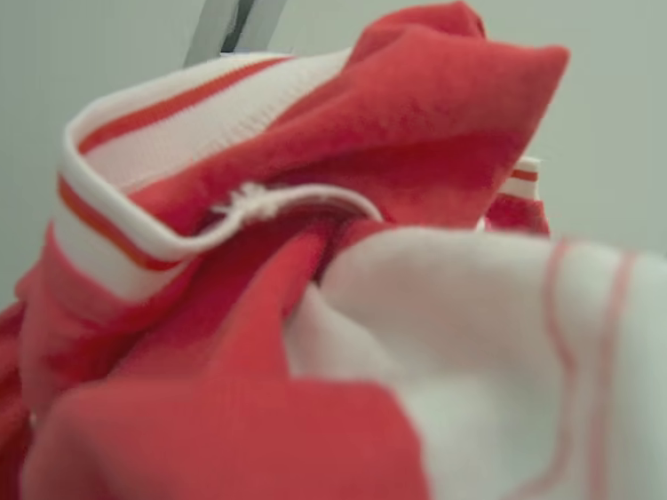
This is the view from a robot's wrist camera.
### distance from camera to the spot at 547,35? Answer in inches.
The camera is 22.7 in from the spot at 547,35.

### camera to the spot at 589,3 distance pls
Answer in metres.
It's 0.563 m away.

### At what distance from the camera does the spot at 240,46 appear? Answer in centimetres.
Somewhere near 55.6 cm.

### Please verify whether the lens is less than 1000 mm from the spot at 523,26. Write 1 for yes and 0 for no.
1

